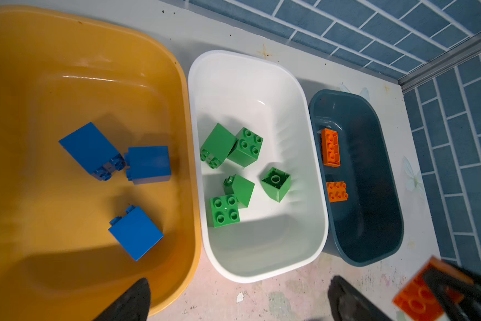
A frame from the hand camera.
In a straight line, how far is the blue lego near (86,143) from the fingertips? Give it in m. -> My estimate: 0.184m.
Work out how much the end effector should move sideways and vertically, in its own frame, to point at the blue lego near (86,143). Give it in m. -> Aligning the claw with the blue lego near (86,143) in the gripper's own frame takes 0.143m to the left and 0.037m up.
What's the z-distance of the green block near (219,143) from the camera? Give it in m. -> Close to 0.228m.
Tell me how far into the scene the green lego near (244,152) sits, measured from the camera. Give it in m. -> Its depth is about 0.232m.
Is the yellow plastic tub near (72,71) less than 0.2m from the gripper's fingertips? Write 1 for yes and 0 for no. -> 0
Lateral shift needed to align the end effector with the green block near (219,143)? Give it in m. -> Just about 0.022m to the left.
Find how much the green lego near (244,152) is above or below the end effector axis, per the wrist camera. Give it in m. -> A correction of 0.010m up.
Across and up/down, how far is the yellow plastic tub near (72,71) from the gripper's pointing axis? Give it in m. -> The gripper should go 0.178m to the left and 0.096m up.
